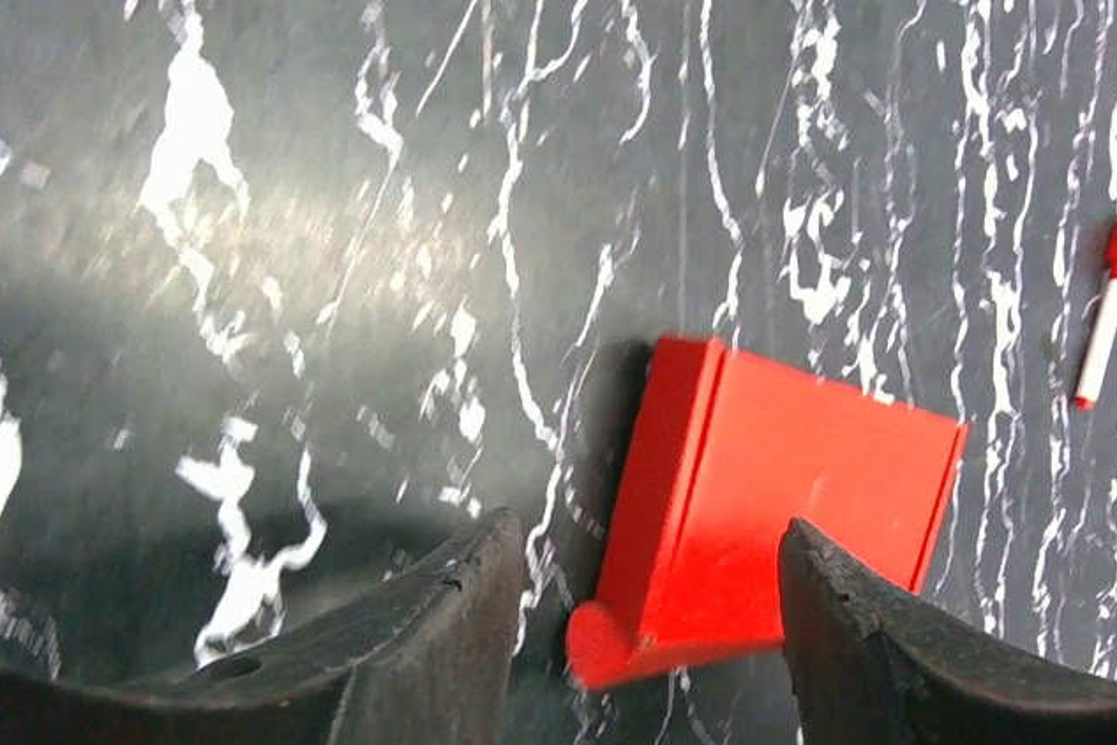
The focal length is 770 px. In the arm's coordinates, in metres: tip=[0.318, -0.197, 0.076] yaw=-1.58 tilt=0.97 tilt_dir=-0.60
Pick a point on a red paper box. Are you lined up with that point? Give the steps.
Red paper box: at (768, 449)
Going straight down, the gripper lands at: (495, 477)
Gap right in the picture ≈ 0.068 m
Gap up in the picture ≈ 0.005 m
Picture right, in the arm's axes = (cos(yaw), sin(yaw)) = (cos(-1.58), sin(-1.58)) = (-0.009, -1.000)
Picture up, in the arm's axes = (-sin(yaw), cos(yaw)) = (1.000, -0.009)
Move = gap right × picture right + gap up × picture up = 0.068 × (-0.009, -1.000) + 0.005 × (1.000, -0.009) = (0.004, -0.068) m
Goal = tip + move = (0.318, -0.197) + (0.004, -0.068) = (0.322, -0.265) m
Distance to move = √(0.004² + (-0.068)²) = 0.068 m
Lined up (within 0.02 m)? 0.068 ≥ 0.02, so no
